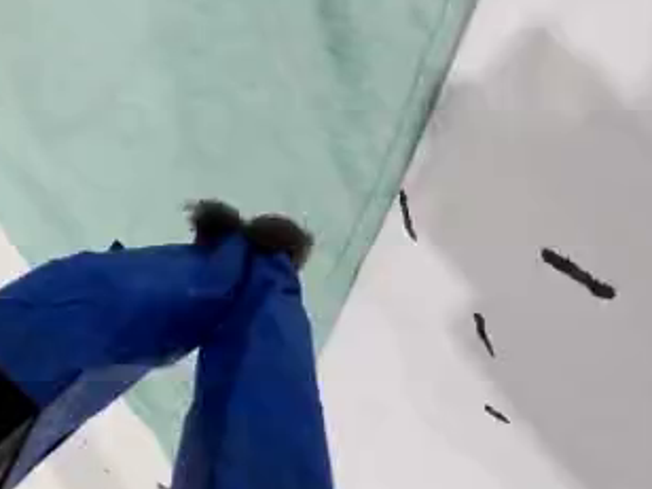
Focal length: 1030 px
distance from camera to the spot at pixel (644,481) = 0.19 m
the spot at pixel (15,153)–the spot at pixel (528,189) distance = 0.19 m
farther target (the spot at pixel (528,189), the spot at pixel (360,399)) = The spot at pixel (360,399)
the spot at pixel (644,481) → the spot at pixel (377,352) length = 0.06 m
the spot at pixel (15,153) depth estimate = 0.33 m
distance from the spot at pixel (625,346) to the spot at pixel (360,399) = 0.07 m
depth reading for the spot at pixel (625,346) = 0.19 m
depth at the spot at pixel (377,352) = 0.23 m
